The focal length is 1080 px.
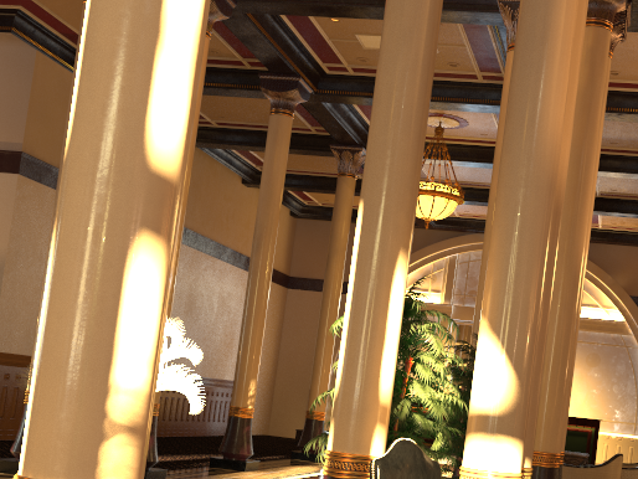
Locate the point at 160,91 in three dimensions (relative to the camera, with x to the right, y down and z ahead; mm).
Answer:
(-447, -416, 3202)

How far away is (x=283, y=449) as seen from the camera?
22.6 metres

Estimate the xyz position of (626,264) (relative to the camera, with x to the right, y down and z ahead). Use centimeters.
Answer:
(797, 63, 2734)

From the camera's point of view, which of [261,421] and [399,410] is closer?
[399,410]

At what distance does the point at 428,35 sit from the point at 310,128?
1411cm

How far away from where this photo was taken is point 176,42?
324 centimetres

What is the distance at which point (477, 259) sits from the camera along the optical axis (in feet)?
92.9

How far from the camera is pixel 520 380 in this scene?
6.12 m

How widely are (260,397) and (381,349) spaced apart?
72.9ft

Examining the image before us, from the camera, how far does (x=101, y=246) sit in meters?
3.11

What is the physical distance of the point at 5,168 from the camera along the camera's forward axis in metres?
16.9

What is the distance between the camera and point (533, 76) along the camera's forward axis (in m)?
6.36

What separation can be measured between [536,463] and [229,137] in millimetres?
12592

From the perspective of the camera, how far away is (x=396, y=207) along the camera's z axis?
21.2ft

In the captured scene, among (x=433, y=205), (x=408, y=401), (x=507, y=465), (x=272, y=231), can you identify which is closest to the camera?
(x=507, y=465)

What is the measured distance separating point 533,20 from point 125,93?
12.6ft

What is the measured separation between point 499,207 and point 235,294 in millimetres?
19842

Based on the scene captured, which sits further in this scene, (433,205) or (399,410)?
(433,205)

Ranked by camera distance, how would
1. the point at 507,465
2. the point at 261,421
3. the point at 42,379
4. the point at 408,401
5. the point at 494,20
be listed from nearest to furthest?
the point at 42,379, the point at 507,465, the point at 408,401, the point at 494,20, the point at 261,421

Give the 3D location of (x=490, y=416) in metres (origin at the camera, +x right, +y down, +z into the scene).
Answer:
(1.01, 1.01, 6.08)

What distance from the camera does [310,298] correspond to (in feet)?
96.7

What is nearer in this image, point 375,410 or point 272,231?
point 375,410

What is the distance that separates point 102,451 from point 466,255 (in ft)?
84.6
